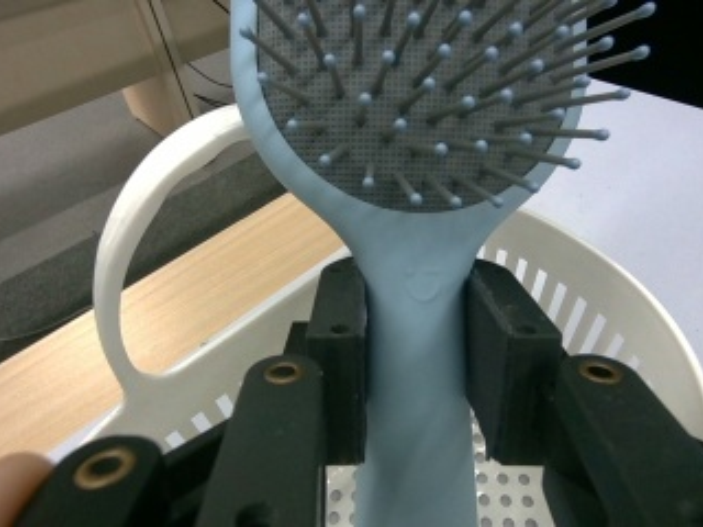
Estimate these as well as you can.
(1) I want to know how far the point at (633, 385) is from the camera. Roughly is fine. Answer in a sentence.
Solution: Along the camera's viewing axis, the point at (633, 385) is 3 inches out.
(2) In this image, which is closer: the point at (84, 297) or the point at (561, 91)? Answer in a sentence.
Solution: Of the point at (84, 297) and the point at (561, 91), the shallower in depth is the point at (561, 91).
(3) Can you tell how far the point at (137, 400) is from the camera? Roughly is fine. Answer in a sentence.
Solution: The depth of the point at (137, 400) is 5 inches.
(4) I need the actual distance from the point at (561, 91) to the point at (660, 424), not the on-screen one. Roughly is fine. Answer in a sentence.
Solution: The 3D distance between the point at (561, 91) and the point at (660, 424) comes to 2 inches.
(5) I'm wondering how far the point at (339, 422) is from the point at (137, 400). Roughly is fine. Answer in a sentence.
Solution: In the real scene, the point at (137, 400) and the point at (339, 422) are separated by 3 inches, point to point.
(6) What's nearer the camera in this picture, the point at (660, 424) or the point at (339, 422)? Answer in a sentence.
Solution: When the point at (660, 424) and the point at (339, 422) are compared by distance to the camera, the closer is the point at (660, 424).
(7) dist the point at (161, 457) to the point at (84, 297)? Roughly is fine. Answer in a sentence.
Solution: In the real scene, the point at (161, 457) and the point at (84, 297) are separated by 56 inches, point to point.
